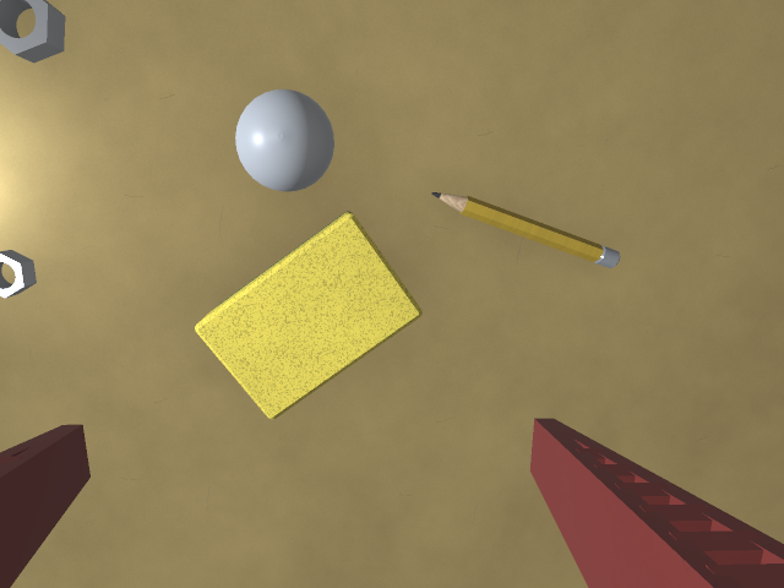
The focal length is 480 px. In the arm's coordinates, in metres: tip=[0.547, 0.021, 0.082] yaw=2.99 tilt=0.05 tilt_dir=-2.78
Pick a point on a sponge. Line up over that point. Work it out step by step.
Sponge: at (309, 316)
Going straight down, the gripper lands at: (322, 319)
Offset right in the picture ≈ -0.006 m
Offset up in the picture ≈ 0.001 m
Picture right, in the arm's axes = (cos(yaw), sin(yaw)) = (cos(2.99), sin(2.99)) = (-0.989, 0.151)
Picture up, in the arm's axes = (-sin(yaw), cos(yaw)) = (-0.151, -0.989)
Move = offset right × picture right + offset up × picture up = -0.006 × (-0.989, 0.151) + 0.001 × (-0.151, -0.989) = (0.006, -0.002) m
New position = tip + move = (0.547, 0.021) + (0.006, -0.002) = (0.553, 0.019) m
Distance to move = √(0.006² + (-0.002)²) = 0.006 m
Lined up before moving (within 0.02 m)? 0.006 < 0.02, so yes
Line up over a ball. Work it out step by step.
Ball: at (284, 140)
Going straight down, the gripper lands at: (322, 319)
Offset right in the picture ≈ -0.014 m
Offset up in the picture ≈ 0.076 m
Picture right, in the arm's axes = (cos(yaw), sin(yaw)) = (cos(2.99), sin(2.99)) = (-0.989, 0.151)
Picture up, in the arm's axes = (-sin(yaw), cos(yaw)) = (-0.151, -0.989)
Move = offset right × picture right + offset up × picture up = -0.014 × (-0.989, 0.151) + 0.076 × (-0.151, -0.989) = (0.002, -0.077) m
New position = tip + move = (0.547, 0.021) + (0.002, -0.077) = (0.549, -0.056) m
Distance to move = √(0.002² + (-0.077)²) = 0.077 m
Lined up before moving (within 0.02 m)? 0.077 ≥ 0.02, so no
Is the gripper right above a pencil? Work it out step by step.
Pencil: at (532, 229)
Going straight down, the gripper lands at: (322, 319)
Offset right in the picture ≈ 0.103 m
Offset up in the picture ≈ 0.038 m
Picture right, in the arm's axes = (cos(yaw), sin(yaw)) = (cos(2.99), sin(2.99)) = (-0.989, 0.151)
Picture up, in the arm's axes = (-sin(yaw), cos(yaw)) = (-0.151, -0.989)
Move = offset right × picture right + offset up × picture up = 0.103 × (-0.989, 0.151) + 0.038 × (-0.151, -0.989) = (-0.108, -0.022) m
New position = tip + move = (0.547, 0.021) + (-0.108, -0.022) = (0.439, -0.001) m
Distance to move = √((-0.108)² + (-0.022)²) = 0.110 m
Lined up (within 0.02 m)? 0.110 ≥ 0.02, so no
